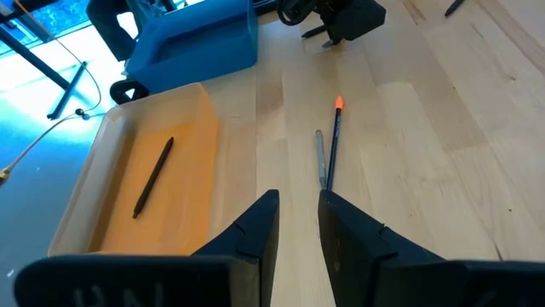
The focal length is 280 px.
Pushing the shallow orange plastic tray seen at [85, 205] from its left side in the image, would it travel toward the edge or the middle of the photo?
the middle

Which side should I shove the shallow orange plastic tray seen at [85, 205] from, left or right, so it slides out of the frame across the more distant side edge?
left

